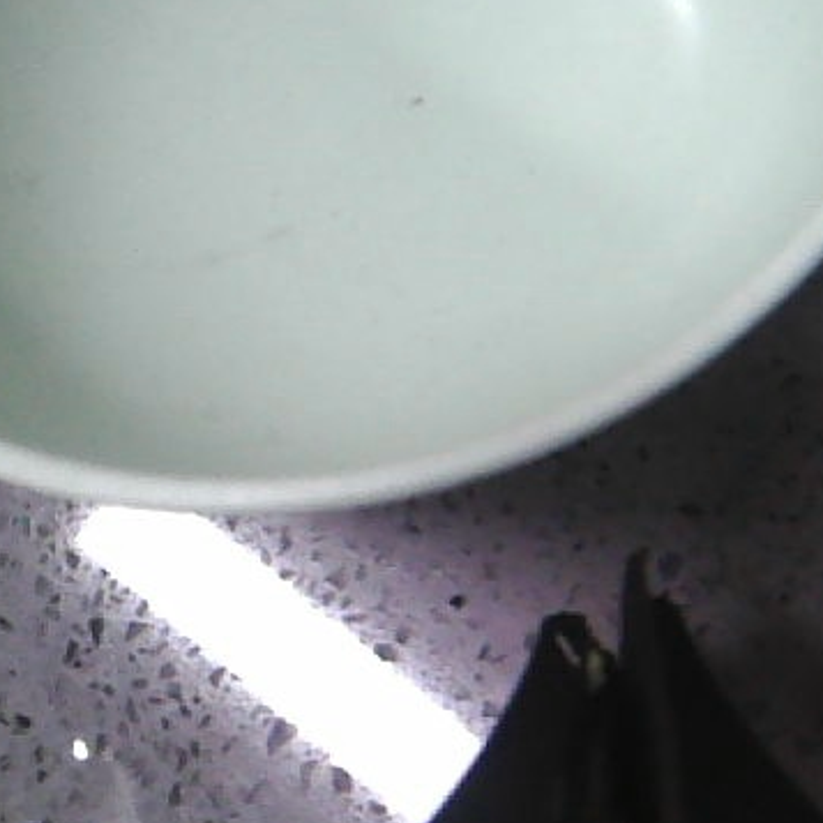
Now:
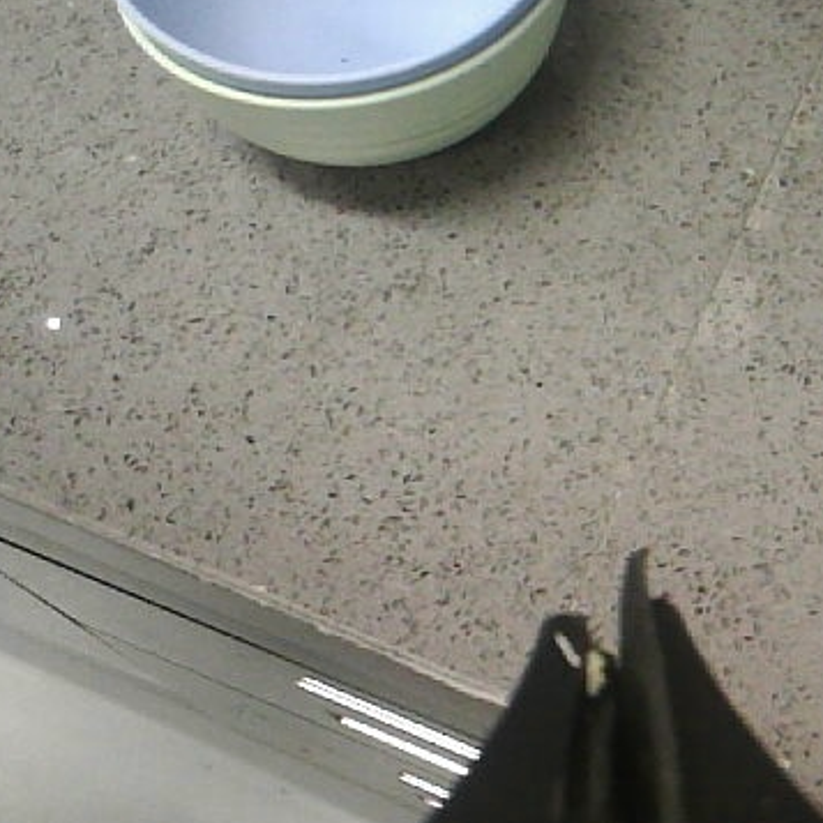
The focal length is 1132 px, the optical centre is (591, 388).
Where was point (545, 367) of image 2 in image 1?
out of view
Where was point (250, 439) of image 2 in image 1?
out of view
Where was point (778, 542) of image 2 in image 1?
out of view
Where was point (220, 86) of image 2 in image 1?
out of view
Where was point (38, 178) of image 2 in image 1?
out of view
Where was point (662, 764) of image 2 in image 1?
on the gripper
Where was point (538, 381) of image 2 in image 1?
out of view
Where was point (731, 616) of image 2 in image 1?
out of view
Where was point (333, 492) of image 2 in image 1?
out of view
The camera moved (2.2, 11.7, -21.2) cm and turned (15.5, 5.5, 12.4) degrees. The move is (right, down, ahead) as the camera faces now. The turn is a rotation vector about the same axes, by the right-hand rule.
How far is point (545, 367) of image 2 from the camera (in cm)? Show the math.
Match in image 1: out of view, so can't triangulate
Estimated depth ≈ 31.9 cm
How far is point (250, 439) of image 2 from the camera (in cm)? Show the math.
Match in image 1: out of view, so can't triangulate
Estimated depth ≈ 31.2 cm
